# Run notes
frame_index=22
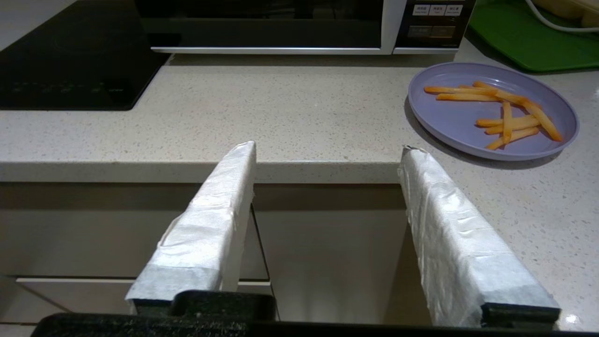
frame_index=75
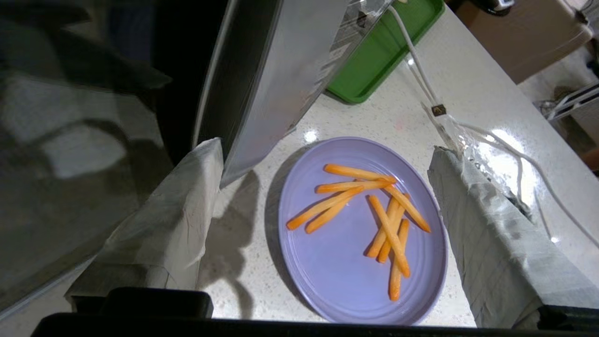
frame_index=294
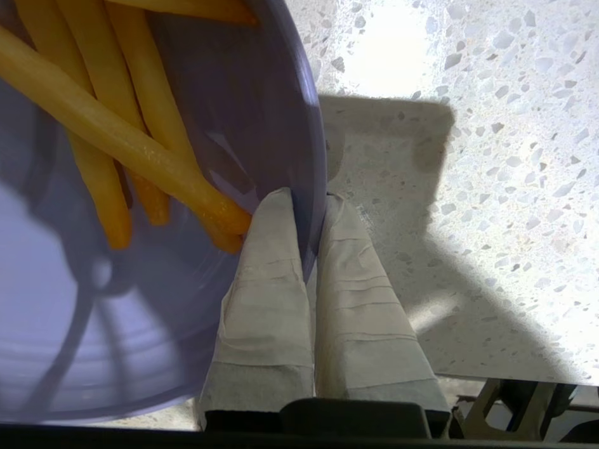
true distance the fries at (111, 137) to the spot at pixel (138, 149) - 0.8 centimetres
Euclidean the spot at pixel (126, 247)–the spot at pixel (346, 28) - 10.6 centimetres
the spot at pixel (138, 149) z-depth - 11.9 centimetres
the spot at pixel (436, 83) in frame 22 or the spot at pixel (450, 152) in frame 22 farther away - the spot at pixel (436, 83) in frame 22
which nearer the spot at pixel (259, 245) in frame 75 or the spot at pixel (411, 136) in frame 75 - the spot at pixel (259, 245) in frame 75
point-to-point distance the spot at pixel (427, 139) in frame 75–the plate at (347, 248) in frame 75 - 19.7 centimetres
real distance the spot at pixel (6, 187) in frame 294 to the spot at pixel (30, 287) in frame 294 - 4.3 centimetres
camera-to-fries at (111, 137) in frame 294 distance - 11.6 centimetres
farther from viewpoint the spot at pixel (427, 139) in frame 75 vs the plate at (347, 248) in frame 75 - the spot at pixel (427, 139) in frame 75
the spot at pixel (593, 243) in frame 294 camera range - 15.2 centimetres
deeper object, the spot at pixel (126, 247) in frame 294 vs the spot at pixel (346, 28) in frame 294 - the spot at pixel (126, 247) in frame 294
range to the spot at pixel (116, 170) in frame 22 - 36.7 centimetres
